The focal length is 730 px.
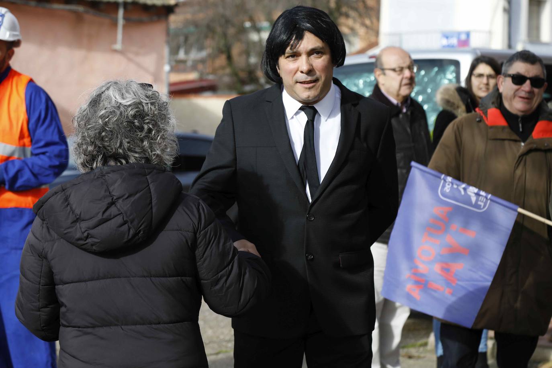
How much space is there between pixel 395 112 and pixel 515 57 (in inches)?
33.7

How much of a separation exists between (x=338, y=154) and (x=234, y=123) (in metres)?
0.46

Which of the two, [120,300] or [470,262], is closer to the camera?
[120,300]

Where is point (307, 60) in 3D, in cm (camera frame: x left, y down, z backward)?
(-13, -50, -293)

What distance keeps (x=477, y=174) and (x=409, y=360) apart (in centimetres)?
180

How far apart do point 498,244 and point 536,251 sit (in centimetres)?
22

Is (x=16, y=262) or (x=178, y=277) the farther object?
(x=16, y=262)

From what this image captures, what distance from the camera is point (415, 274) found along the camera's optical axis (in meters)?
4.21

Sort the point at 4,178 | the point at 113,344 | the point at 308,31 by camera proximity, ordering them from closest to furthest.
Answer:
the point at 113,344 → the point at 308,31 → the point at 4,178

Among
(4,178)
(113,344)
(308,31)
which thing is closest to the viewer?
(113,344)

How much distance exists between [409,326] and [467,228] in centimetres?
221

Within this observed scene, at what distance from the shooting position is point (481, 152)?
409 centimetres

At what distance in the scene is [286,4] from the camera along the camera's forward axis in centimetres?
3178

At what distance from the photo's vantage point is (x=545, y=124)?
4.06 m

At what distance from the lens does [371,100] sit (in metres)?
3.20

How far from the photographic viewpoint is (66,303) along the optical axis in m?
2.35

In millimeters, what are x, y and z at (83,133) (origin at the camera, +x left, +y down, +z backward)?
(629, -165, -2383)

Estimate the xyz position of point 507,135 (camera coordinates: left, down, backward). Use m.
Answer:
(-1.29, -0.27, -4.05)

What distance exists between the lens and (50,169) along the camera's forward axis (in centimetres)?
392

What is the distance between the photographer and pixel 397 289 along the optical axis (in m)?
4.26

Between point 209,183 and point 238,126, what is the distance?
0.27m

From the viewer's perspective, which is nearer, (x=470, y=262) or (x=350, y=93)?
(x=350, y=93)

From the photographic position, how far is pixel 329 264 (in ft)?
9.89
